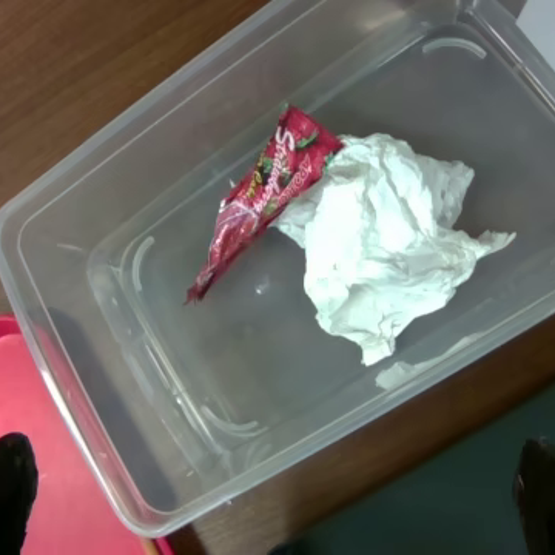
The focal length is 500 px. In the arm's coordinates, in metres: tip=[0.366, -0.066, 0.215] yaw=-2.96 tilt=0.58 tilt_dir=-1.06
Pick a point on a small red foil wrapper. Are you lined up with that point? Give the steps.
Small red foil wrapper: at (301, 147)
Spot straight below the gripper: (349, 374)
Gap right in the picture ≈ -0.025 m
Gap up in the picture ≈ 0.134 m
Picture right, in the arm's axes = (cos(yaw), sin(yaw)) = (cos(-2.96), sin(-2.96)) = (-0.984, -0.181)
Picture up, in the arm's axes = (-sin(yaw), cos(yaw)) = (0.181, -0.984)
Move = gap right * picture right + gap up * picture up = -0.025 * (-0.984, -0.181) + 0.134 * (0.181, -0.984) = (0.049, -0.127) m
Target = tip + move = (0.366, -0.066) + (0.049, -0.127) = (0.415, -0.193) m
Distance to move = sqrt(0.049^2 + (-0.127)^2) = 0.136 m
Lined up (within 0.02 m)? 0.136 >= 0.02, so no
